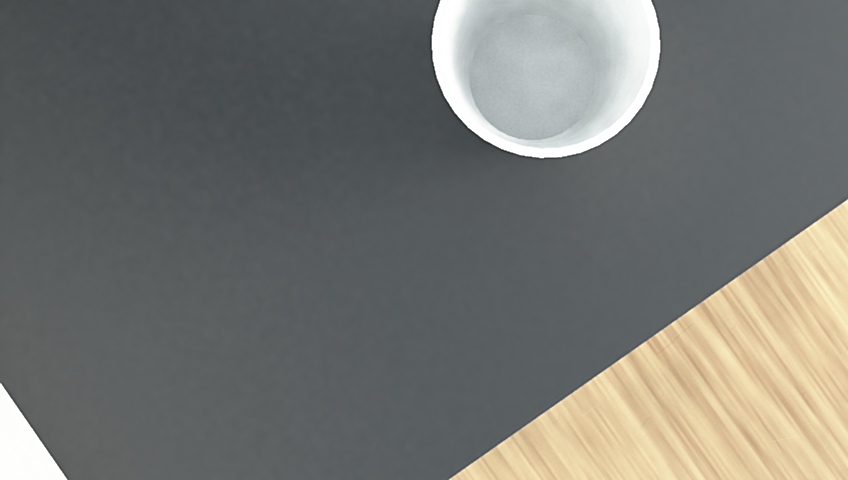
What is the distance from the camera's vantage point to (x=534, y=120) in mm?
888

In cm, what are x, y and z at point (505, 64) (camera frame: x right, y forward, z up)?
(3.3, 88.9, 7.0)

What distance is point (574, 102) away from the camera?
0.888m

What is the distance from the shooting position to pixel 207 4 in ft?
2.934

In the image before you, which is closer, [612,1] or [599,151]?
[612,1]

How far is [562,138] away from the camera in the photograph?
85.2 cm

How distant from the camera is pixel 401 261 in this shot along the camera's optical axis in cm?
89.0

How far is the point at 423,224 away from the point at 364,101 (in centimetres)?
5.5

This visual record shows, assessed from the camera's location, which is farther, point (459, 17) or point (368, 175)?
point (368, 175)

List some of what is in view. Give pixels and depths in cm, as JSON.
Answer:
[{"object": "cup", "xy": [546, 69], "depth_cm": 88.9}]

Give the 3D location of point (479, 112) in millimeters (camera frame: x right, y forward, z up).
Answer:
(22, 882, 51)

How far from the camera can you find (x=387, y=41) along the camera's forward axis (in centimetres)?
89.4

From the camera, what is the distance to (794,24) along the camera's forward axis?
0.894 metres

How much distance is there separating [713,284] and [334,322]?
0.499ft

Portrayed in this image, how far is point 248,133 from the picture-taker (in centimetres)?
89.2

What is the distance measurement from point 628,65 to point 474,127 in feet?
0.242

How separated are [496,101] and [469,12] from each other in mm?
63

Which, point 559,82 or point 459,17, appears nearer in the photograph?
point 459,17
